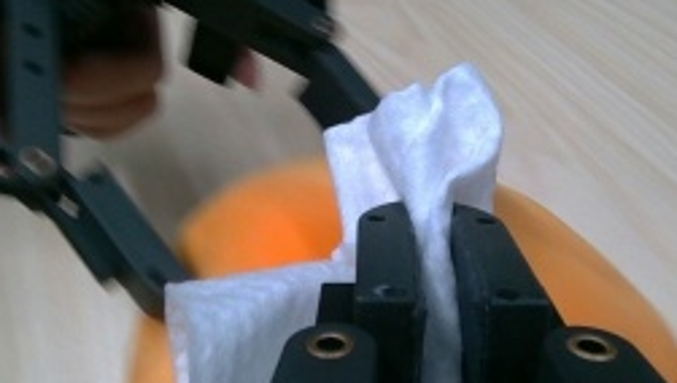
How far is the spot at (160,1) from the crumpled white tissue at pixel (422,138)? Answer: The distance is about 9.5cm.
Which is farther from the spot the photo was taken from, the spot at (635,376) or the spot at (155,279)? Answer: The spot at (155,279) is the more distant one.
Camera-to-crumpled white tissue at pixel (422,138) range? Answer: Looks like 12.9cm.
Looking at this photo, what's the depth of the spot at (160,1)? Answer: 17.5cm.
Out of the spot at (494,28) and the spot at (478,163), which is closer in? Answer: Looks like the spot at (478,163).
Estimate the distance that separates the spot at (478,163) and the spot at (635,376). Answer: It's about 6.9cm.
